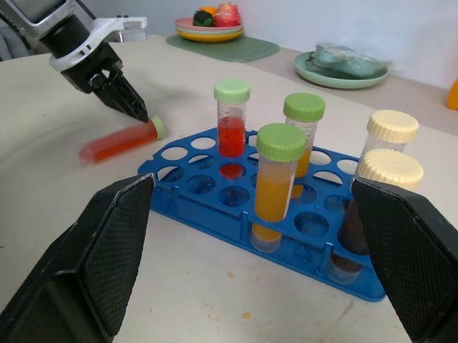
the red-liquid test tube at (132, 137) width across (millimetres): 29
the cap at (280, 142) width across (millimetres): 32
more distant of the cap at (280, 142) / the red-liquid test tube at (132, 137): red-liquid test tube
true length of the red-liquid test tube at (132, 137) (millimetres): 117
